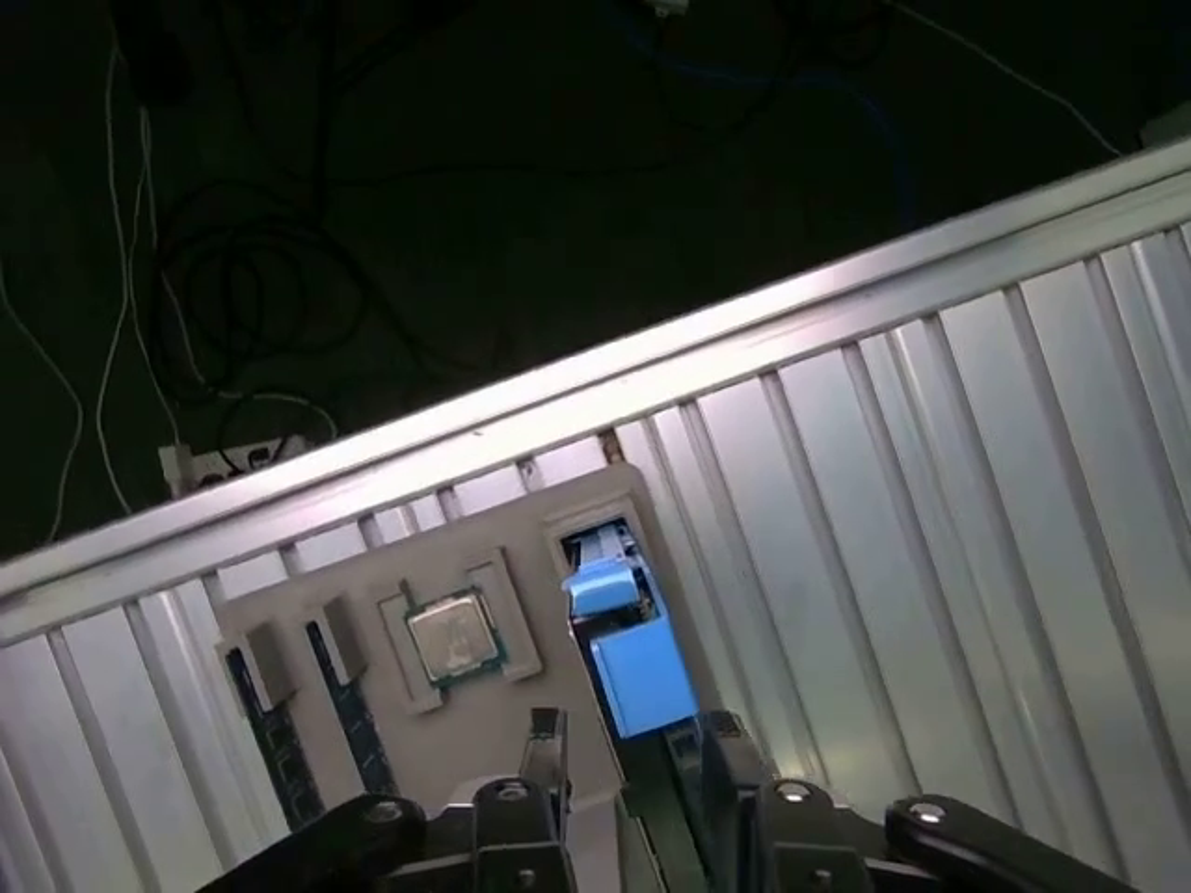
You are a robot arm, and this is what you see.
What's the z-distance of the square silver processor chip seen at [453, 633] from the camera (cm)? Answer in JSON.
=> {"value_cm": 32.4}
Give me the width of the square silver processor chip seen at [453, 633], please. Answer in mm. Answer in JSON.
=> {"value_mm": 34}
